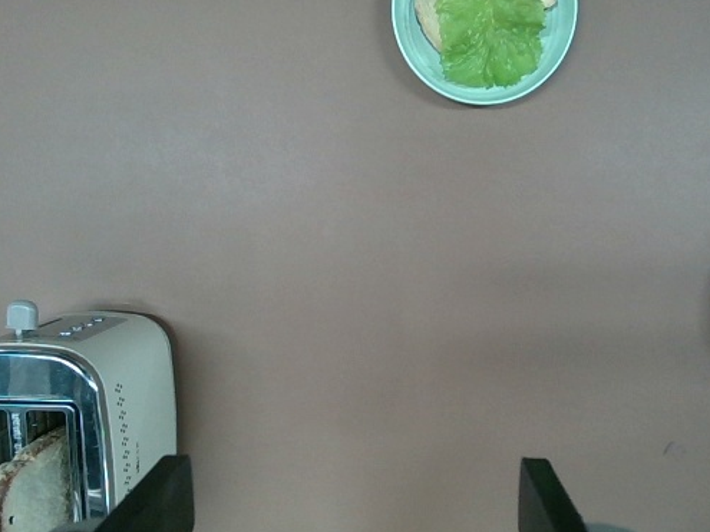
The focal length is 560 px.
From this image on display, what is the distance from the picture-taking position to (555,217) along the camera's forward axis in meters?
0.628

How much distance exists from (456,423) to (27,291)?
52.8 centimetres

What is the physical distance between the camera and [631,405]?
2.124ft

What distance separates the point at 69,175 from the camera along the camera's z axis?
2.132 ft

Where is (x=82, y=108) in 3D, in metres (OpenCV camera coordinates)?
(-0.302, -0.175, 0.640)

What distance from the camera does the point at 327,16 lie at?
616 millimetres

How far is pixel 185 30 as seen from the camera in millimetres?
625

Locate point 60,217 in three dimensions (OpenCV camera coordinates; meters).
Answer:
(-0.335, -0.055, 0.656)

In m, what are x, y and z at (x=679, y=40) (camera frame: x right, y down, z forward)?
(0.361, -0.251, 0.599)

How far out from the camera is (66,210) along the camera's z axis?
0.655m

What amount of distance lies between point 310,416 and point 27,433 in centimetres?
28.9

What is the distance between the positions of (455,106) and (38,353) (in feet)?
1.577

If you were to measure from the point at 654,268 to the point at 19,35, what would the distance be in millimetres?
761

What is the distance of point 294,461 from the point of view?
0.676 metres

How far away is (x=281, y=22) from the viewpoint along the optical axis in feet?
2.030

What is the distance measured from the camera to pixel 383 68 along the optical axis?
0.619 meters

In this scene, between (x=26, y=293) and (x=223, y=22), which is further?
(x=26, y=293)

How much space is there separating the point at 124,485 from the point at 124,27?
479mm

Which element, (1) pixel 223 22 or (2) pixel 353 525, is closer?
(1) pixel 223 22

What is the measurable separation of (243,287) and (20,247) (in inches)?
10.21
